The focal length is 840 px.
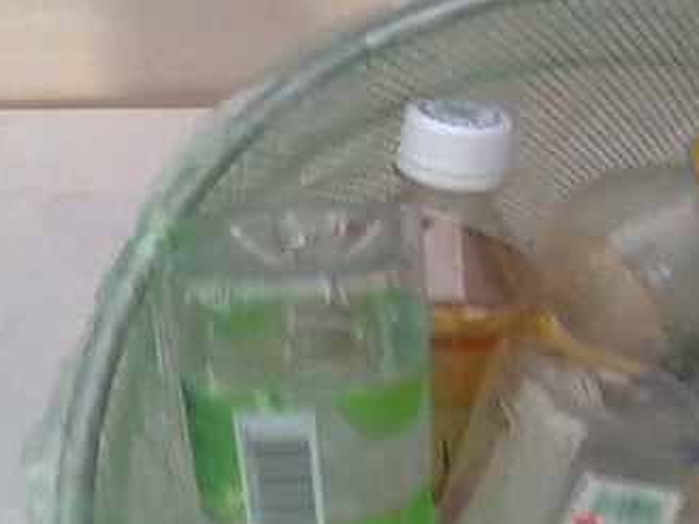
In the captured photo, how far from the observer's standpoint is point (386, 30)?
22.0 cm

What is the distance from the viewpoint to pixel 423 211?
0.767ft

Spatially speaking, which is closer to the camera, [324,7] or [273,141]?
[273,141]

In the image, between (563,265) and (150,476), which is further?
(563,265)

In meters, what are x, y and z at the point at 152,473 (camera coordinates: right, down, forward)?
(-0.045, 0.049, 0.195)

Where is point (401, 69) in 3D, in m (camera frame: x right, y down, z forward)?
(0.014, -0.051, 0.227)

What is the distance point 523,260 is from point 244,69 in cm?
34.9

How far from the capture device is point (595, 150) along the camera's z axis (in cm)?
26.4

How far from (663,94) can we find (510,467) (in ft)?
0.40

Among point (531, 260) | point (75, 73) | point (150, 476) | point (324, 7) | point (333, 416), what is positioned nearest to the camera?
point (333, 416)

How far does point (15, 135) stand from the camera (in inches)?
23.16

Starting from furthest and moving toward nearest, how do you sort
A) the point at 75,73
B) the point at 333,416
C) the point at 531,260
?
the point at 75,73, the point at 531,260, the point at 333,416

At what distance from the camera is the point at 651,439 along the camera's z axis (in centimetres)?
20.4

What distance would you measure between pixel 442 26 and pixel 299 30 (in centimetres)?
31.2

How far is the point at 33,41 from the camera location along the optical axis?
550 mm

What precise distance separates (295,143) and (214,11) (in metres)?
0.32

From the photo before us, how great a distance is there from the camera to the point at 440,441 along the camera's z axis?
23.5cm

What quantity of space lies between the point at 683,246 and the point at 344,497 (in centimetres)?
13.6

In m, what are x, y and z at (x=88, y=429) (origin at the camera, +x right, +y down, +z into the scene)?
(-0.055, 0.035, 0.179)

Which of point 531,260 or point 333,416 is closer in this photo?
point 333,416

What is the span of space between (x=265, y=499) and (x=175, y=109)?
445 mm

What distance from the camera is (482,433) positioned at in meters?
0.22

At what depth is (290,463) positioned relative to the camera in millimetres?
170
